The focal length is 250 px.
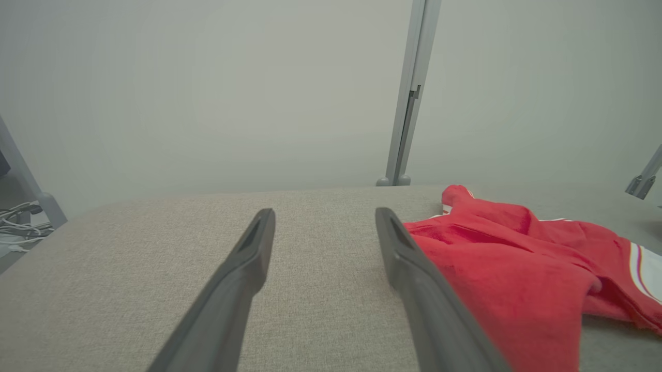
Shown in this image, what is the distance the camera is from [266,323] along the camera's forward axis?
0.724 feet

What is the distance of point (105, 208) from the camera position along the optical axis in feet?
1.325

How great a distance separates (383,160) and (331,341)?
607 millimetres

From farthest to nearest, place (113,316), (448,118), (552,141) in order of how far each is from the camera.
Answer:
1. (552,141)
2. (448,118)
3. (113,316)

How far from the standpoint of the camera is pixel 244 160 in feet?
2.262

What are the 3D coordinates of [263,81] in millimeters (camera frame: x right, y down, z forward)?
(-160, -275, 596)

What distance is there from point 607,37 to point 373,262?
950 mm

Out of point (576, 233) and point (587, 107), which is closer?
point (576, 233)

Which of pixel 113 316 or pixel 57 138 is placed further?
pixel 57 138

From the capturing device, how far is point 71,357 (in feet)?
0.620

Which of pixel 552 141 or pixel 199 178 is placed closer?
pixel 199 178

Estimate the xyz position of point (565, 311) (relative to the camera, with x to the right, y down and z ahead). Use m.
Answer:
(0.155, 0.076, 0.160)

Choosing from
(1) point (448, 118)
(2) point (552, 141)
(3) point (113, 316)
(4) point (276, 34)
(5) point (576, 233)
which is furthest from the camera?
(2) point (552, 141)

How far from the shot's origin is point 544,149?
804 millimetres

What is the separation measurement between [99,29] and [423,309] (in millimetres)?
762

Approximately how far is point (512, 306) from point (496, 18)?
0.718 meters

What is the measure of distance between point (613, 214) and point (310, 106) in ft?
2.068

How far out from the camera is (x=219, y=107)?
612 millimetres

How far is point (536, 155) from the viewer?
0.813 meters

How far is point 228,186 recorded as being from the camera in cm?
71.8

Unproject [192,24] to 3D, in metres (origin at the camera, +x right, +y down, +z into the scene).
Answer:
(-0.292, -0.365, 0.518)

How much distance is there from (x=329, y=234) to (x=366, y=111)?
44.6 centimetres

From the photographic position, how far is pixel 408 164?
77.9 cm
